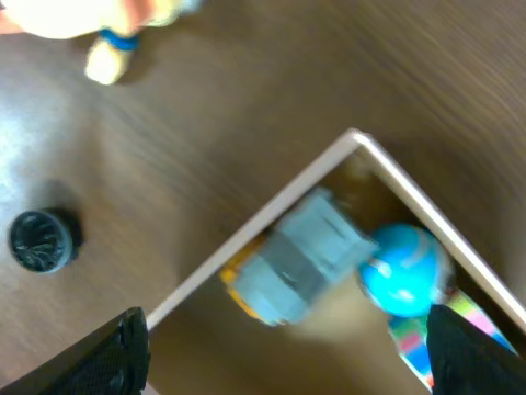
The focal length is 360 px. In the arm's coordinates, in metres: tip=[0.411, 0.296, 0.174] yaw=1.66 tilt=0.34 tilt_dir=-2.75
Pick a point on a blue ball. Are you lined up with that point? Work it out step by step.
Blue ball: pixel (407, 273)
Going straight down, the gripper lands at: (299, 236)
Offset right in the image ≈ 0.064 m
Offset up in the image ≈ -0.024 m
Image right, in the arm's axes = (cos(yaw), sin(yaw)) = (cos(1.66), sin(1.66)) = (-0.089, 0.996)
Image up, in the arm's axes = (-sin(yaw), cos(yaw)) = (-0.996, -0.089)
Move = offset right · image right + offset up · image up = 0.064 · (-0.089, 0.996) + (-0.024) · (-0.996, -0.089) = (0.018, 0.066) m
Target = tip + move = (0.411, 0.296) + (0.018, 0.066) = (0.429, 0.362) m
Distance to move = √(0.018² + 0.066²) = 0.068 m
Lined up (within 0.02 m)? 0.068 ≥ 0.02, so no
